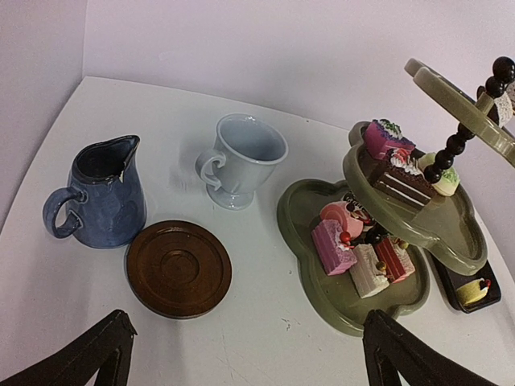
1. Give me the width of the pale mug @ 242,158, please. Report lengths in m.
0.07 m.
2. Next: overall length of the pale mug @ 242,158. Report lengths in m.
0.12 m.
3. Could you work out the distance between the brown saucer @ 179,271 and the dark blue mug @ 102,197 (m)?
0.11 m.
